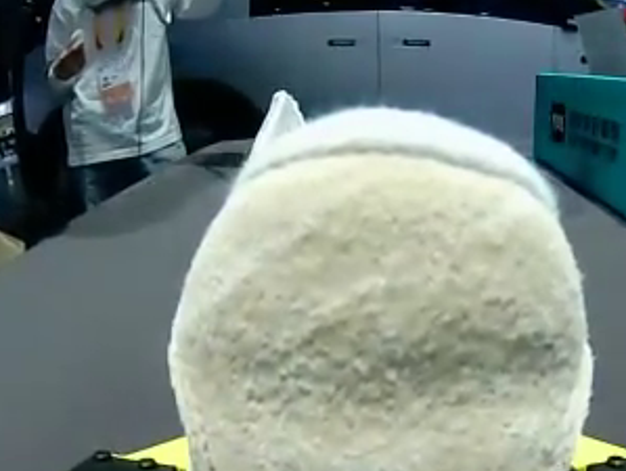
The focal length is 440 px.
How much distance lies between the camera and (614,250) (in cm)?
29.2

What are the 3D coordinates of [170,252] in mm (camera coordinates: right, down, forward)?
(-120, 12, 361)

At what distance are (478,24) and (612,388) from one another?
2.596 m

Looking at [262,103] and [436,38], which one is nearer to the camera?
[436,38]

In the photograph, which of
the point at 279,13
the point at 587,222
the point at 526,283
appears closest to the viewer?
the point at 526,283

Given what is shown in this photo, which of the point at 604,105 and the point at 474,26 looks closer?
the point at 604,105

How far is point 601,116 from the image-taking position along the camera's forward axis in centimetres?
39.7

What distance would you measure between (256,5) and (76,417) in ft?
8.985

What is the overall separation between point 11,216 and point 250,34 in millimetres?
2075

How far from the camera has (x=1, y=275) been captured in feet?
1.143

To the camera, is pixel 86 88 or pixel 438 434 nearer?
pixel 438 434

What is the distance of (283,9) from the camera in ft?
8.010

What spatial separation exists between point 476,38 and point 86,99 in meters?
2.079

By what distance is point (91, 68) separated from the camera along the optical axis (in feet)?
3.724

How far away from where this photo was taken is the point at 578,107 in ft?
1.504

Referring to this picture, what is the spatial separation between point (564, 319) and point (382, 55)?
257.2 centimetres

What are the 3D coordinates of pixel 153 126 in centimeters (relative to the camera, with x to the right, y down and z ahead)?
(-47.6, -32.4, 123.3)

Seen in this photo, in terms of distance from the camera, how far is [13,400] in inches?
7.26

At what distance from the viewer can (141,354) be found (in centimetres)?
22.2

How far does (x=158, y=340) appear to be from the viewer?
235 millimetres

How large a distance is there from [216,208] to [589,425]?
0.409 metres

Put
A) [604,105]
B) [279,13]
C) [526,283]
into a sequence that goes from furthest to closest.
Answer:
[279,13] → [604,105] → [526,283]

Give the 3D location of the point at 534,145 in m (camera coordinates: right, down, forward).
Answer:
(0.350, -0.152, 0.640)
